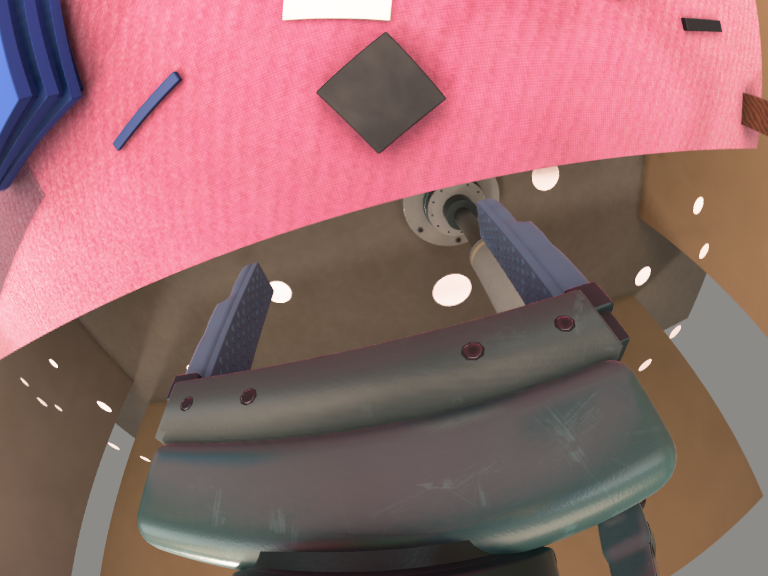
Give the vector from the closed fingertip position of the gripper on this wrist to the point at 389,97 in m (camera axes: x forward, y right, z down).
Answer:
(0.109, 0.013, -0.161)

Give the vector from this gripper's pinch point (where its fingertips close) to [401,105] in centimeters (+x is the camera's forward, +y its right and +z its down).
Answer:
(11.5, 2.5, -15.5)

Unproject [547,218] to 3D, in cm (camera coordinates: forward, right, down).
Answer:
(123.5, 72.3, -30.7)

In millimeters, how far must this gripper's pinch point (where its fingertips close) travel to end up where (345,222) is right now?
1077

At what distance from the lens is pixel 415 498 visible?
3.9 cm

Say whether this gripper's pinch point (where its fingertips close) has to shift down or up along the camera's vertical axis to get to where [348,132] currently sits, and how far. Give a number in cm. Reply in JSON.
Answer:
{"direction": "up", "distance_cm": 14.8}

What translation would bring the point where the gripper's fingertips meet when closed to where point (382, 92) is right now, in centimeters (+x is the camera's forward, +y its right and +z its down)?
(10.6, 0.6, -16.5)

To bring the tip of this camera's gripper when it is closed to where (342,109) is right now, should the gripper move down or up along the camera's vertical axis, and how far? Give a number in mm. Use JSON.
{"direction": "up", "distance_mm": 150}

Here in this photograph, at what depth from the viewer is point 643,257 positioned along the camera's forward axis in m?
1.41

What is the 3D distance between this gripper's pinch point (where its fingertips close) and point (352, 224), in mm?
1080

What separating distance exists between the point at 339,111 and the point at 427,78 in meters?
0.09

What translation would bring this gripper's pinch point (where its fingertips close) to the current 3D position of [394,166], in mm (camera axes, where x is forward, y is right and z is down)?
(186, 20, -118)

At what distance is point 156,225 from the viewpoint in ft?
1.13

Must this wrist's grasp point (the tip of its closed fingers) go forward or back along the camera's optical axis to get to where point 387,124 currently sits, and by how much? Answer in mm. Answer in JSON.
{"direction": "forward", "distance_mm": 125}

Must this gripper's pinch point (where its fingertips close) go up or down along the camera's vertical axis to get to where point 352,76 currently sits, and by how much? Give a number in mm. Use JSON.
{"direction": "up", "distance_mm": 177}

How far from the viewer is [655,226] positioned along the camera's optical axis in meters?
1.12

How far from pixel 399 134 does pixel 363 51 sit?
9.1 cm

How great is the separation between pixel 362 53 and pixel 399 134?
0.294 ft

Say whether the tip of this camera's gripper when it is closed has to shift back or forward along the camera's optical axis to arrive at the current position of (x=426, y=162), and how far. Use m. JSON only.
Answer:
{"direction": "forward", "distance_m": 0.185}

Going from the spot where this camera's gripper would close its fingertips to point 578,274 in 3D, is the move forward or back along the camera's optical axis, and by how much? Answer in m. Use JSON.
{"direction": "back", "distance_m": 0.067}
